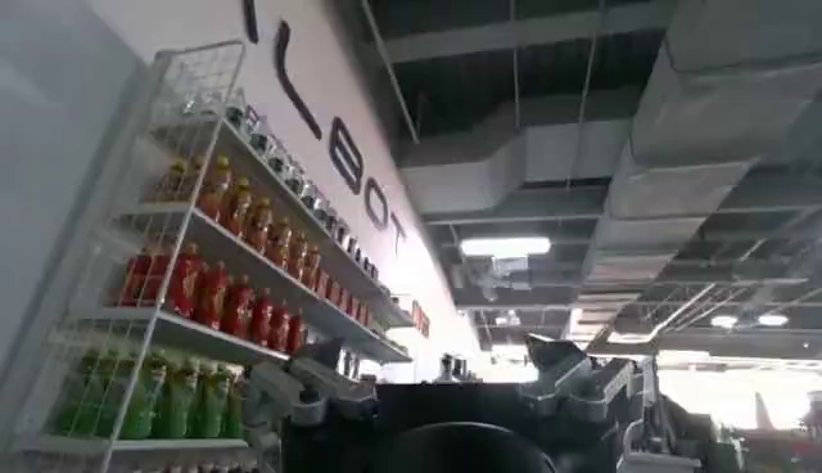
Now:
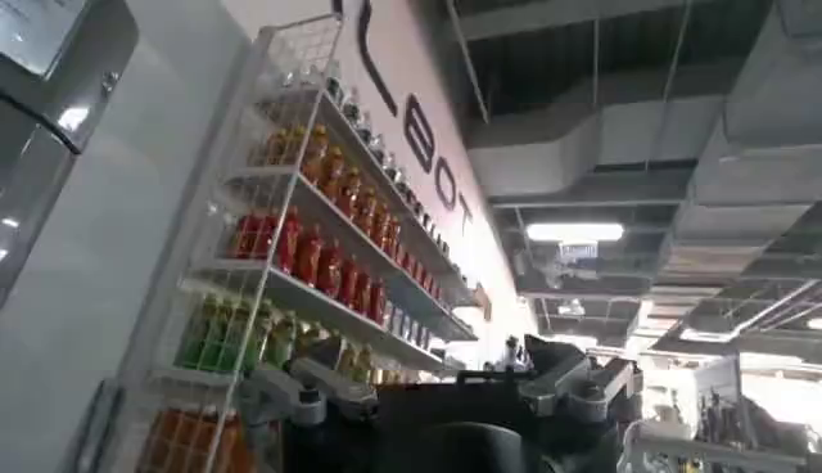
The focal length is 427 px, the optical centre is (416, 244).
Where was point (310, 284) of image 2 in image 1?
[213, 326]
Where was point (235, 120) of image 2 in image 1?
[125, 151]
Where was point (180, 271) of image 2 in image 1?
[53, 325]
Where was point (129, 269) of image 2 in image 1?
out of view
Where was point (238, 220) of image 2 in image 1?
[127, 262]
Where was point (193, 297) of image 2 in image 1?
[70, 351]
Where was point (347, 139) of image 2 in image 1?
[255, 169]
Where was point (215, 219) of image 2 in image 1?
[98, 262]
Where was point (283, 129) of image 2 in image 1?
[181, 160]
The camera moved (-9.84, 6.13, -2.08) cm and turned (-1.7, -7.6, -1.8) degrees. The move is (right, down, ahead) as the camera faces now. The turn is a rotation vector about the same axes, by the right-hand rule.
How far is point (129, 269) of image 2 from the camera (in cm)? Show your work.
Match in image 1: out of view, so can't triangulate
Depth: about 108.8 cm
